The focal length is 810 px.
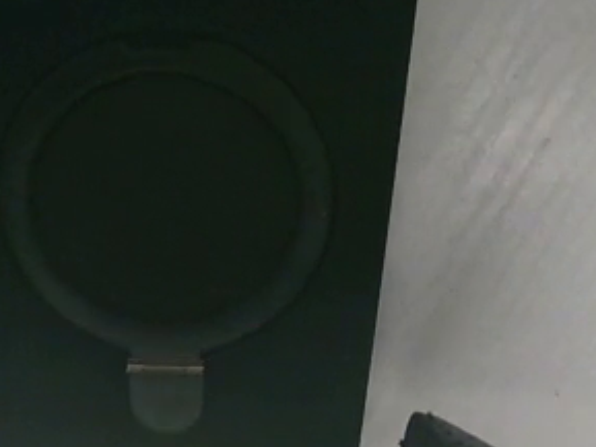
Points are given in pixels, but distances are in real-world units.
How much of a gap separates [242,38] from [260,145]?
0.017 meters

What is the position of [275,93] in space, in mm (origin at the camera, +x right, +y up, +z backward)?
(-4, 20, -129)

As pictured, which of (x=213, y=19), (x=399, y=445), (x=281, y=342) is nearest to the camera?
(x=213, y=19)

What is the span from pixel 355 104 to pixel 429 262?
36mm

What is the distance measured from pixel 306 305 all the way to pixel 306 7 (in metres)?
0.050

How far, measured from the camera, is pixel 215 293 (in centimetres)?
14.1

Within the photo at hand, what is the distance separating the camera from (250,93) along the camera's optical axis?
12.9cm

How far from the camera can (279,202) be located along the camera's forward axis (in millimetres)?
136

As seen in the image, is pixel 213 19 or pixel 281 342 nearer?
pixel 213 19

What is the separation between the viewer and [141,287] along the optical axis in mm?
140

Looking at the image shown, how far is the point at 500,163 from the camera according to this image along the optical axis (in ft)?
0.478

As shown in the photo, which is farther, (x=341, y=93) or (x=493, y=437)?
(x=493, y=437)

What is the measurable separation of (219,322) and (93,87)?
0.152 feet

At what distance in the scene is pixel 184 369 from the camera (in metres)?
0.146

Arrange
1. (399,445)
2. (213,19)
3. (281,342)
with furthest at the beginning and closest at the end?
(399,445) → (281,342) → (213,19)

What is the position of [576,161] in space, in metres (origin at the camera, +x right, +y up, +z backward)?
(0.046, 0.010, -0.147)

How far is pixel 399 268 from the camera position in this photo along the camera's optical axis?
151 mm

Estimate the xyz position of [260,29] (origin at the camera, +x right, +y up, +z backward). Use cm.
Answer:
(-0.6, 2.9, -12.6)

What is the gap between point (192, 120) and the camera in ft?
0.426

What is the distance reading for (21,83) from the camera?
0.125m
